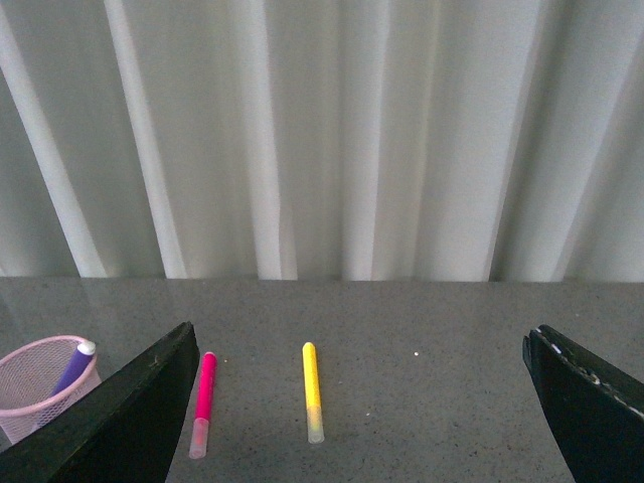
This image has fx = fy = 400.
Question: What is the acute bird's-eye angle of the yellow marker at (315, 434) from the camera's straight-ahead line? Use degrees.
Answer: Approximately 5 degrees

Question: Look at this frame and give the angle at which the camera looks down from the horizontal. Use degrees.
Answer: Approximately 28 degrees

